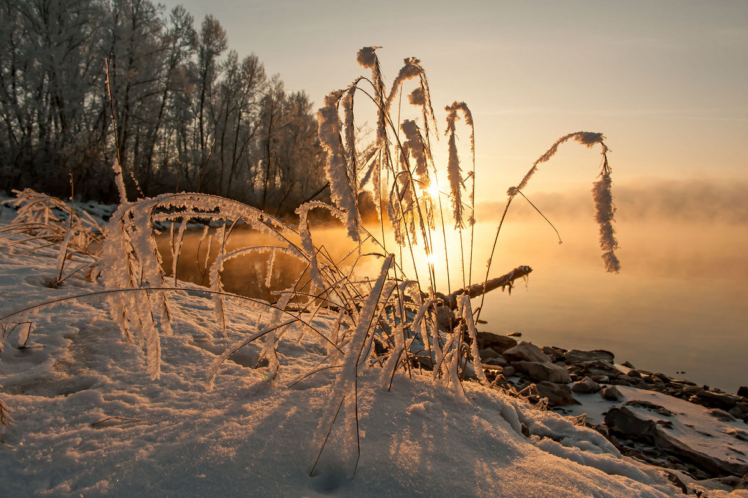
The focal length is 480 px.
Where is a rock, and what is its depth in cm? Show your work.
Location: (545, 371)
Edges: (515, 364), (571, 378)
Span in pixels = sqrt((571 - 515)^2 + (378 - 364)^2) = 58 px
True span ≈ 39.6 cm
Depth = focal length * true span / span in pixels = 480 * 39.6 / 58 = 327.7 cm
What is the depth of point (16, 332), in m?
1.517
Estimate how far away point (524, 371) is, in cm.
339.2
